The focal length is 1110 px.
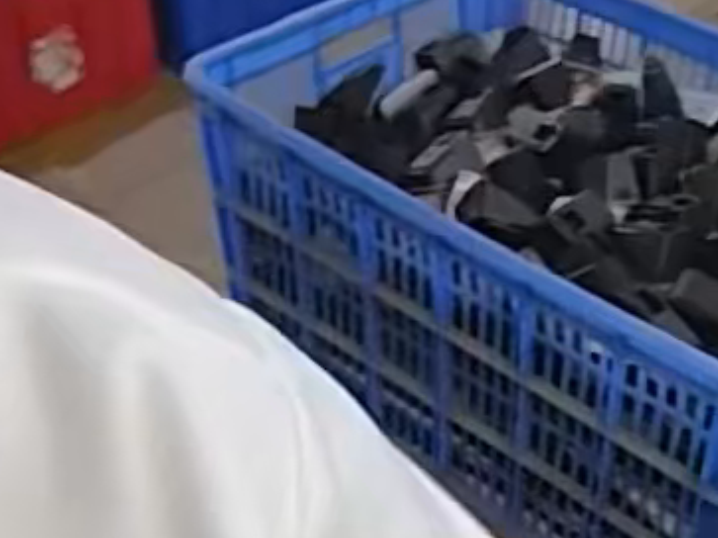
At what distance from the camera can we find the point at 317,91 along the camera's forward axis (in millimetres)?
1091

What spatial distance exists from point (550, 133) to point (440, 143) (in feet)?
0.319

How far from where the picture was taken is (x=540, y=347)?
801 mm

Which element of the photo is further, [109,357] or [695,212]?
[695,212]

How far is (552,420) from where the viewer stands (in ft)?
2.704

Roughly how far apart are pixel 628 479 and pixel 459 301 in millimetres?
184

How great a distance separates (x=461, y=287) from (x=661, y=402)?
0.178 meters

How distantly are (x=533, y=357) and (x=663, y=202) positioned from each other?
175 millimetres

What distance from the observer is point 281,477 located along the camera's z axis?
21.5 centimetres

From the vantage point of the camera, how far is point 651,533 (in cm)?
80.4

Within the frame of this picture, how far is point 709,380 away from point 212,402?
52.4 centimetres

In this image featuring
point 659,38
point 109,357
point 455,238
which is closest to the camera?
point 109,357

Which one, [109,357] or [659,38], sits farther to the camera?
[659,38]

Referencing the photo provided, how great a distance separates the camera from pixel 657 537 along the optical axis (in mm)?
802

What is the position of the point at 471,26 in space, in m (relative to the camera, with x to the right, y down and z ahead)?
(0.117, -0.250, 1.152)

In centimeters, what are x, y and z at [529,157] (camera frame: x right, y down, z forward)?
(14.6, -9.6, 95.3)

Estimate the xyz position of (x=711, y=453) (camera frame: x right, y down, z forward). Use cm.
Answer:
(23.0, 12.3, 70.7)

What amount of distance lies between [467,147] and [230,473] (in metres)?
0.763

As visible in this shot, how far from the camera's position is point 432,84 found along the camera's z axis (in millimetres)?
1059

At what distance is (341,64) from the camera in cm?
110.1

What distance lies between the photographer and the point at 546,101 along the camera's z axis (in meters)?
1.044

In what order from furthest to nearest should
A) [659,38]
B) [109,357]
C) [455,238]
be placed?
[659,38], [455,238], [109,357]
